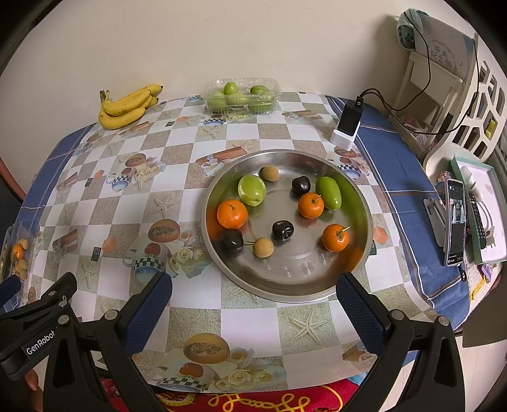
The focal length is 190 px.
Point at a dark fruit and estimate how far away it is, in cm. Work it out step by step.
Pixel: (282, 229)
Edge pixels: (272, 232), (293, 227)
Apparent size = sqrt((293 - 272)^2 + (232 - 227)^2) = 22 px
True size: about 2.8 cm
Depth = focal length * true size / apparent size = 190 * 2.8 / 22 = 24.2 cm
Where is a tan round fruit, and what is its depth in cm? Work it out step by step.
Pixel: (263, 246)
Edge pixels: (263, 237), (263, 258)
Apparent size = 258 - 237 = 21 px
True size: about 2.6 cm
Depth = focal length * true size / apparent size = 190 * 2.6 / 21 = 23.5 cm
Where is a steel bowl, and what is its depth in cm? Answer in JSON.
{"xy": [300, 272], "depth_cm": 23.9}
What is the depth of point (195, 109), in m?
0.452
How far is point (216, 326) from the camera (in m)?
0.202
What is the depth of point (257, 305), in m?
0.217
